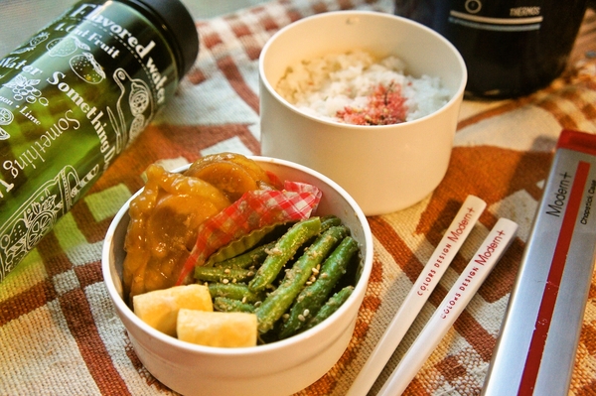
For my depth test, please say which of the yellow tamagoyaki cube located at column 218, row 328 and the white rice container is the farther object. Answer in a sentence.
The farther one is the white rice container.

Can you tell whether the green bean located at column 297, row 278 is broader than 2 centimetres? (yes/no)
No.

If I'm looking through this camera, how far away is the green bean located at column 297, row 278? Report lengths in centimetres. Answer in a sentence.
I'd say 38.8 centimetres.

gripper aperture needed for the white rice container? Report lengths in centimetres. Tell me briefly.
Roughly 10.8 centimetres.

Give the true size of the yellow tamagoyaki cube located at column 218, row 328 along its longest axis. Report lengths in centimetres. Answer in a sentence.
It's about 3.0 centimetres long.

